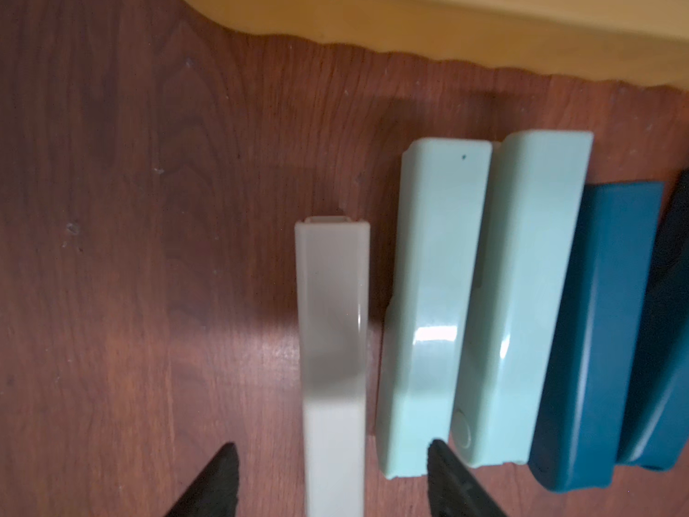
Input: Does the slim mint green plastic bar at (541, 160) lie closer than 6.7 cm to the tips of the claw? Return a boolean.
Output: False
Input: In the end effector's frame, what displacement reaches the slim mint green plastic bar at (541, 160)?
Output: Right: 7.3 cm; up: 7.1 cm; forward: 5.3 cm
